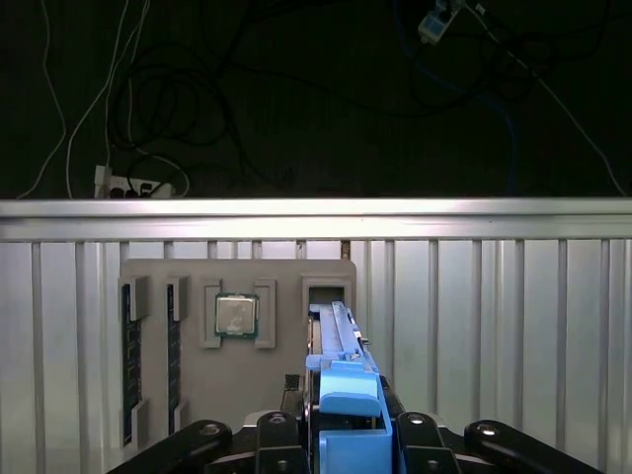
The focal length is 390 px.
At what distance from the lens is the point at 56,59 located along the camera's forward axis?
1171 millimetres

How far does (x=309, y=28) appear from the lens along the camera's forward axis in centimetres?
116.0

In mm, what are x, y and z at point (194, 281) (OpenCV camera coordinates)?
(-107, 35, 340)

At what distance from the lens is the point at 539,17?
3.839 ft

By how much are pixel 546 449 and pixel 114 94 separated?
135.8 centimetres

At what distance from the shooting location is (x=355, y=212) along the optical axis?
0.35 meters

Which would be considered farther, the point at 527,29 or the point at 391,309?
the point at 527,29

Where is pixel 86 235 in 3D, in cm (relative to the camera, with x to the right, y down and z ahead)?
(-20.6, -0.6, 34.8)

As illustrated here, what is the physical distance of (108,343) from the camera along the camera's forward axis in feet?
1.15

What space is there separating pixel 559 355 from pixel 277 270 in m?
0.27

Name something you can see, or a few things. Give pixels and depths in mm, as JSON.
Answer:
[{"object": "grey tray", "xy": [287, 272], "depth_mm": 344}, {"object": "processor", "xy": [238, 316], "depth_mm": 331}, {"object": "disk", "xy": [336, 337], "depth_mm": 185}]

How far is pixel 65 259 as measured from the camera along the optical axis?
34.8 centimetres

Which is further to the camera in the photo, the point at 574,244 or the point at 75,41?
the point at 75,41

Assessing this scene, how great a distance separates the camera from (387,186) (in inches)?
46.65

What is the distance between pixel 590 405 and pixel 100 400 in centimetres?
45.3

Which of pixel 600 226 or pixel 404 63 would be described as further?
pixel 404 63

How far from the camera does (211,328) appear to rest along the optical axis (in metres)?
0.34

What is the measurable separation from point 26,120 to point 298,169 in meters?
0.84
